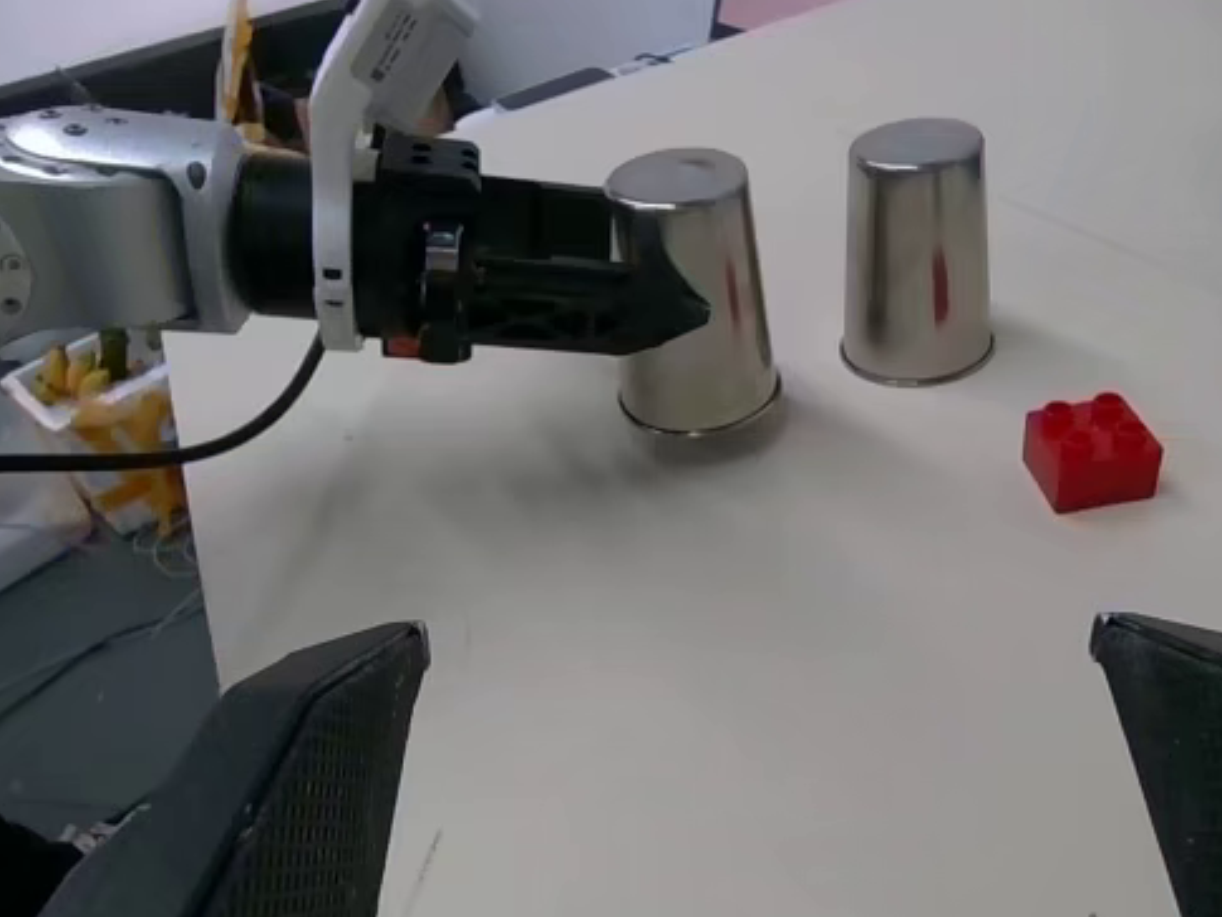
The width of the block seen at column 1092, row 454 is 4 cm.
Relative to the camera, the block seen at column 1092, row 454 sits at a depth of 29 cm.
